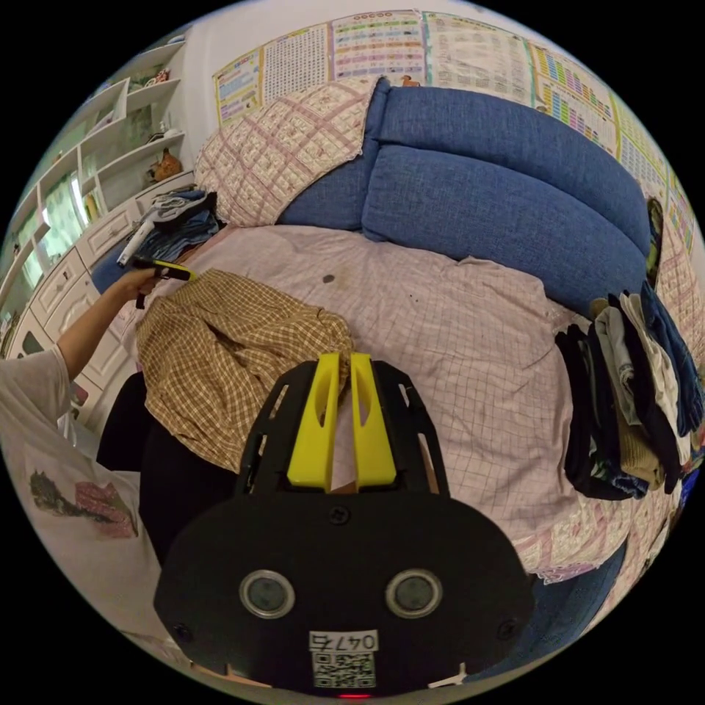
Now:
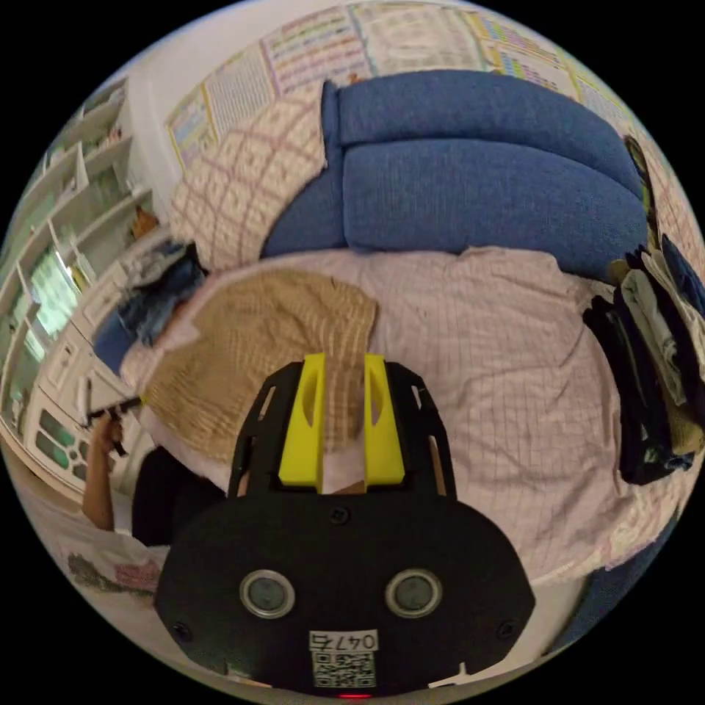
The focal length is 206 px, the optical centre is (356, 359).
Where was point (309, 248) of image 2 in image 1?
[326, 224]
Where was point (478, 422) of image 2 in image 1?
[442, 391]
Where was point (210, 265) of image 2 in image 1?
[226, 218]
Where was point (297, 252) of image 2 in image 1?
[314, 225]
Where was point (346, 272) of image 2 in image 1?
[355, 252]
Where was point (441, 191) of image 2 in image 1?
[456, 202]
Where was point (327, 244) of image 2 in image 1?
[343, 224]
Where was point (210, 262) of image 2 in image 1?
[227, 215]
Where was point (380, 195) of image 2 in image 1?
[402, 193]
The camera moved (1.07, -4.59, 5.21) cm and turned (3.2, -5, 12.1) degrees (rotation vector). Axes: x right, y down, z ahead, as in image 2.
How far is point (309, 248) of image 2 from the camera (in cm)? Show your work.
Same point in image 1: (326, 224)
Lens distortion: too large to triangulate
Depth by eye ≈ 59.3 cm
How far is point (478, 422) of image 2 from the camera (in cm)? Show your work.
Same point in image 1: (442, 391)
Lens distortion: too large to triangulate
Depth by eye ≈ 23.1 cm
